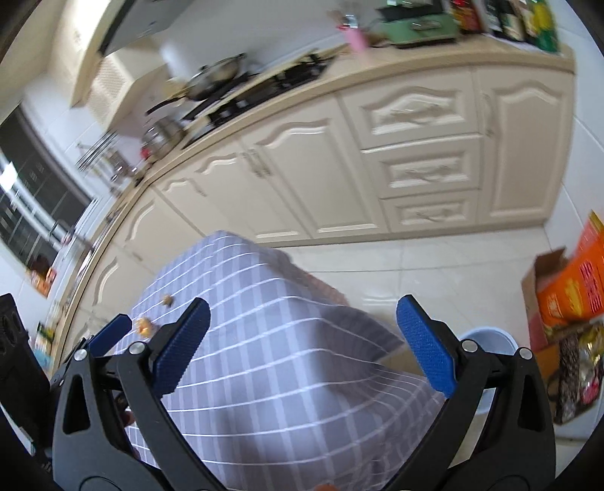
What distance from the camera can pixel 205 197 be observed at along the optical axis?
1.174 m

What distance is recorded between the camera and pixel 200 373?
254mm

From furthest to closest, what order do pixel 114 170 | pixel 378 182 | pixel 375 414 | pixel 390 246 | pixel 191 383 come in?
1. pixel 114 170
2. pixel 390 246
3. pixel 378 182
4. pixel 191 383
5. pixel 375 414

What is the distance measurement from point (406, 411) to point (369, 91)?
0.702 meters

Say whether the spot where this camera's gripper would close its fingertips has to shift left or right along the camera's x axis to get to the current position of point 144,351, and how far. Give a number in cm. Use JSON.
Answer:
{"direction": "left", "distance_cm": 6.0}

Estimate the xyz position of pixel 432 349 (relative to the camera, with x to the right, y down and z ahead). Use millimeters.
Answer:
(51, 46, 74)

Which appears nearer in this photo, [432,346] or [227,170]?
[432,346]

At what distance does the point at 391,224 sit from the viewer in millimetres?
972

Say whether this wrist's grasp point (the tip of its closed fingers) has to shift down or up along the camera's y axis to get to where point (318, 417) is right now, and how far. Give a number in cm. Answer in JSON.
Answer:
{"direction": "down", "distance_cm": 13.6}

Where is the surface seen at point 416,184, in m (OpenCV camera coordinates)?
(0.405, -0.175, 0.756)

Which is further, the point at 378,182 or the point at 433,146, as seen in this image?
the point at 378,182

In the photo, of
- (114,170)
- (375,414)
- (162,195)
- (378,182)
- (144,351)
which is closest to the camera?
(144,351)

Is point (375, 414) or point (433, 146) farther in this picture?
point (433, 146)

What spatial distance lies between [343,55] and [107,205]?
1909 millimetres

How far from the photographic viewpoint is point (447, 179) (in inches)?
27.12

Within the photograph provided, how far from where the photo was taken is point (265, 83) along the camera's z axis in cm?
86.2

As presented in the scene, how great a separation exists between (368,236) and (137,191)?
1340 mm

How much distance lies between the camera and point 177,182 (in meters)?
1.123

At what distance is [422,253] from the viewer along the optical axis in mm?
962

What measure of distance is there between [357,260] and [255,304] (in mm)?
892

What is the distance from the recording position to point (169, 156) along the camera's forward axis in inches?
47.63

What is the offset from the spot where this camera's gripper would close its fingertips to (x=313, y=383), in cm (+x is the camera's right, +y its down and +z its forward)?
(0.8, 10.9, 6.3)

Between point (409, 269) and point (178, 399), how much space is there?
0.970 m

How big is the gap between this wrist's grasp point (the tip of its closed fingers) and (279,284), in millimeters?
176

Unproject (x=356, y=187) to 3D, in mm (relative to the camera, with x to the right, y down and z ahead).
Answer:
(198, -172, 857)

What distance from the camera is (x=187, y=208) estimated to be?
1.319 m

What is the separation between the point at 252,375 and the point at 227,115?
0.933 metres
